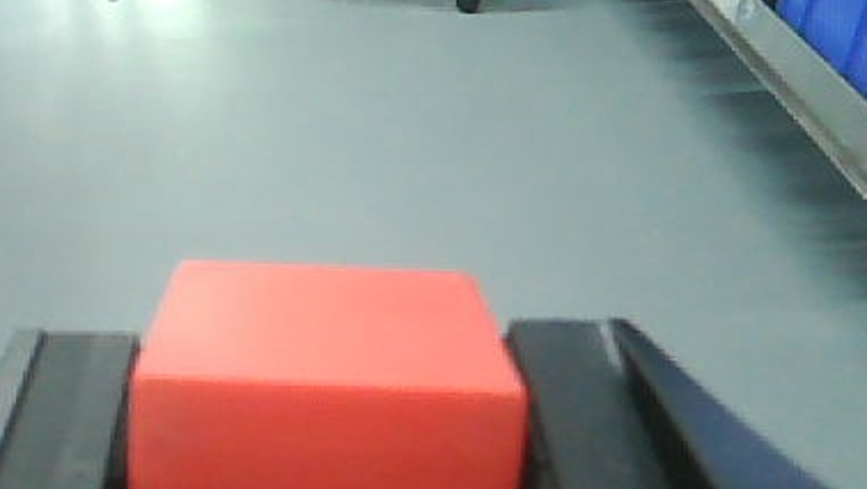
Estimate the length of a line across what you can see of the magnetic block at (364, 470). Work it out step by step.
Real size ≈ 3.1 cm
Opposite edges: (129, 470), (519, 470)
Size in the image = 519 − 129 = 390 px
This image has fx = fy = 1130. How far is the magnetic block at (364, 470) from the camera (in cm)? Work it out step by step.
Distance from the camera = focal length × real size ÷ size in the image = 1130 × 3.1 ÷ 390 = 9.0 cm
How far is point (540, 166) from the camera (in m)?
2.043
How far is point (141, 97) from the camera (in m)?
2.343
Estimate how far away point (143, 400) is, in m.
0.090
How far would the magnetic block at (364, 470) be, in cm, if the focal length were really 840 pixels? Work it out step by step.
Distance from the camera = focal length × real size ÷ size in the image = 840 × 3.1 ÷ 390 = 6.7 cm
